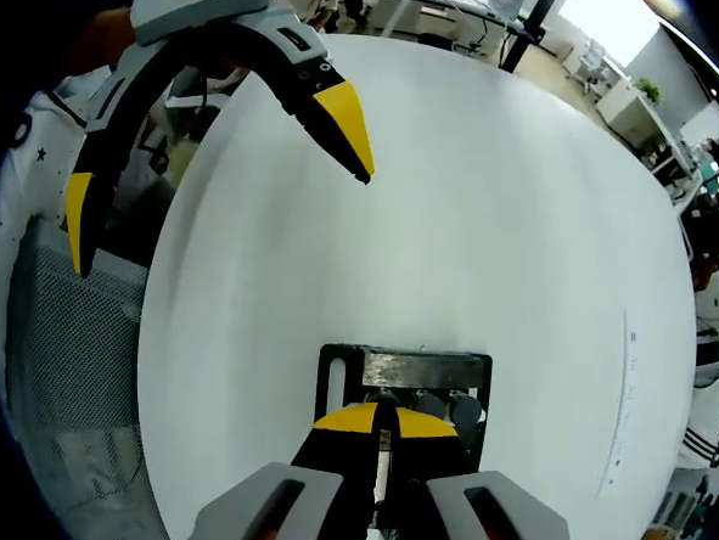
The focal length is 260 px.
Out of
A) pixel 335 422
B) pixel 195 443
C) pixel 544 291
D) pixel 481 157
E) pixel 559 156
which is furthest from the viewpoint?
pixel 559 156

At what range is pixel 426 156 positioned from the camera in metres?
0.236

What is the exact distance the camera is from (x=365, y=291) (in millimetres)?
196

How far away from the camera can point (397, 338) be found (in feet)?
0.613

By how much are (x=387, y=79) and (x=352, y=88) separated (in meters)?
0.234

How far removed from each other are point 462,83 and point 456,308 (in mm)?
331

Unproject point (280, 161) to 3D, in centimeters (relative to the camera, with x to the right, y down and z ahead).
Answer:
(-7.7, -10.5, 22.5)

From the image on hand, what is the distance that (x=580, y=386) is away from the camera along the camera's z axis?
0.588 feet

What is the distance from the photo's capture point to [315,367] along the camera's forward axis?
0.584ft

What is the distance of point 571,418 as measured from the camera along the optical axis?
169mm

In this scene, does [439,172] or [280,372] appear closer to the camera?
[280,372]

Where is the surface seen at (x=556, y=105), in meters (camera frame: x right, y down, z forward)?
(0.369, -0.330, 0.310)

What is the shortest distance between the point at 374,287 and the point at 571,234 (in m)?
0.245

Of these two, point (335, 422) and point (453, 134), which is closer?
point (335, 422)

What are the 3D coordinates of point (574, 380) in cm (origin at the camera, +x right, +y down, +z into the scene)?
(22.4, 11.4, 18.1)

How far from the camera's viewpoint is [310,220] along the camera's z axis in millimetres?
209

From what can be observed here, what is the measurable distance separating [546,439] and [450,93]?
0.431m

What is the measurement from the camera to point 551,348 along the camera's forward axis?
190 mm

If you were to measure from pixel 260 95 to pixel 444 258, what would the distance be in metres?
0.295

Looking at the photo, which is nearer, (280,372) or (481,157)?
(280,372)

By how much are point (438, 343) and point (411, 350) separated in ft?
0.074

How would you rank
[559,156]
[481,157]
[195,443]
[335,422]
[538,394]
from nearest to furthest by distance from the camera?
[335,422] → [195,443] → [538,394] → [481,157] → [559,156]

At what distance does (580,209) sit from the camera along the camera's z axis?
0.785ft
